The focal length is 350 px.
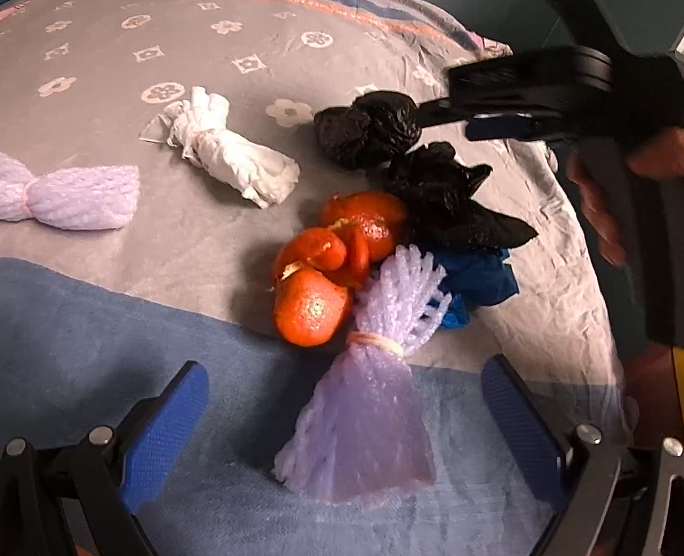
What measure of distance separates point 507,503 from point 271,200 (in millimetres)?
236

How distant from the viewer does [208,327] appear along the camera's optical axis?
0.17 meters

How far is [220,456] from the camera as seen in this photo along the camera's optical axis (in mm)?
130

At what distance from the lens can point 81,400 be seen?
0.12 meters

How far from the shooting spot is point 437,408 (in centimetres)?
17.4

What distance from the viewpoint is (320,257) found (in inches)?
6.63

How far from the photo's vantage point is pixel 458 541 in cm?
12.9

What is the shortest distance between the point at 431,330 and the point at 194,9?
58.2cm

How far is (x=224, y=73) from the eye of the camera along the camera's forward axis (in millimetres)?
318

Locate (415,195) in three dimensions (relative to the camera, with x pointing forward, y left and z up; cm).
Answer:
(22.1, -4.8, 5.4)

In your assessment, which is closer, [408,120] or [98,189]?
[98,189]

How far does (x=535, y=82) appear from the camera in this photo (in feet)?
0.39

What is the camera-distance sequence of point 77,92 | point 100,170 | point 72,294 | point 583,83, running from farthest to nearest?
point 77,92, point 100,170, point 72,294, point 583,83

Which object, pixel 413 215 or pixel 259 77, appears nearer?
pixel 413 215

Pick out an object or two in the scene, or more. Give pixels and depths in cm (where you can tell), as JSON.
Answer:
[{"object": "tied purple foam fruit net", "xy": [373, 390]}, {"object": "orange mandarin peels", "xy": [338, 249], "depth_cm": 17.7}]

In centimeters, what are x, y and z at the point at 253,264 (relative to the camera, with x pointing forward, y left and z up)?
(19.7, 5.1, 0.8)

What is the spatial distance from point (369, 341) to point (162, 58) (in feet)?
1.31

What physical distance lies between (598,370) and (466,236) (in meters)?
0.17
